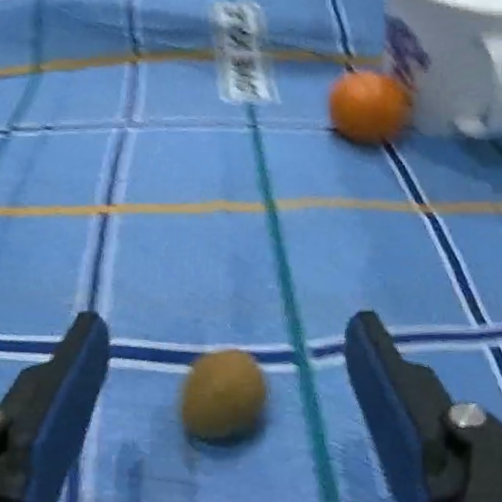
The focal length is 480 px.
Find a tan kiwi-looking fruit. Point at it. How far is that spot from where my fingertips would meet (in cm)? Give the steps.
Where the fingertips would meet: pixel (227, 333), depth: about 12.9 cm
Tan kiwi-looking fruit: pixel (222, 395), depth: about 13.4 cm
Ahead = object depth - fingertip depth = 13.4 - 12.9 = 0.5 cm
Right of the fingertips: about -0.1 cm
Down from the fingertips: about 2.1 cm
Distance = sqrt(ahead^2 + right^2 + down^2) = sqrt(0.5^2 + (-0.1)^2 + 2.1^2) = 2.2 cm
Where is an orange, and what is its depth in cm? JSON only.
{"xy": [367, 103], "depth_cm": 26.5}
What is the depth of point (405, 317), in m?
0.18
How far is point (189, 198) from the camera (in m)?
0.23
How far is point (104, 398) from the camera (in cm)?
15.0
